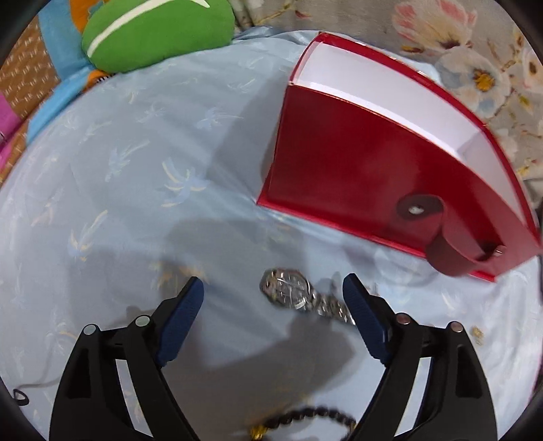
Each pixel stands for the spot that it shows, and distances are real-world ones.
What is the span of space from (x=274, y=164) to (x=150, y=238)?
0.10 m

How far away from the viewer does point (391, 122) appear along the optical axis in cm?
7.2

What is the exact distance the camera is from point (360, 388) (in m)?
0.09

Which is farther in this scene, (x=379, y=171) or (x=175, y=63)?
(x=175, y=63)

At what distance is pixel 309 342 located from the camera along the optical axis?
0.11m

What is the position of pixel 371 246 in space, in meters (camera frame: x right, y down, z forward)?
(0.075, 0.020, 0.143)

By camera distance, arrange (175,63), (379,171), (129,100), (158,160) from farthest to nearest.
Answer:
1. (175,63)
2. (129,100)
3. (158,160)
4. (379,171)

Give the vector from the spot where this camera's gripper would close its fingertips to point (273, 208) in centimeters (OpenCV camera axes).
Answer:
(0.1, -4.3, 1.8)

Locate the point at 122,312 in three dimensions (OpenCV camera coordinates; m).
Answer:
(-0.096, 0.059, 0.099)

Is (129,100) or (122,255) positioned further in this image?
(129,100)

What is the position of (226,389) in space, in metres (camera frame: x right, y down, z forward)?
(-0.026, 0.096, 0.088)

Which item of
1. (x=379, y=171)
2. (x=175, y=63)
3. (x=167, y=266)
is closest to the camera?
(x=379, y=171)

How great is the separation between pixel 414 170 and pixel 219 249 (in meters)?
0.12

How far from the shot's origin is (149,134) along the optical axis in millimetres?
174

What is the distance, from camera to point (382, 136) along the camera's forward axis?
0.260 feet

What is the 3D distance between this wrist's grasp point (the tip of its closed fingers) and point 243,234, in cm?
3.2

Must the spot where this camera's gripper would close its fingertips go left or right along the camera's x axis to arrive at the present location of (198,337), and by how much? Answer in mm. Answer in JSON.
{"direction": "left", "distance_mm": 42}

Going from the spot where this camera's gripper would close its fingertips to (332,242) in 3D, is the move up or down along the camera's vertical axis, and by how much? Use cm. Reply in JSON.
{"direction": "up", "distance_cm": 2.0}

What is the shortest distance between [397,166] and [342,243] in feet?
0.23

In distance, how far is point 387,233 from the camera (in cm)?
13.9

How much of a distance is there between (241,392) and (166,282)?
8.1cm

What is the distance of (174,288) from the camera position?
0.11 m

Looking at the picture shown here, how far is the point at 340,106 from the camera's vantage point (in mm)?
75

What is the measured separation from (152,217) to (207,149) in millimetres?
77

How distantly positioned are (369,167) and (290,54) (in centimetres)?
35.1

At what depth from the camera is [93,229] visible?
120 millimetres
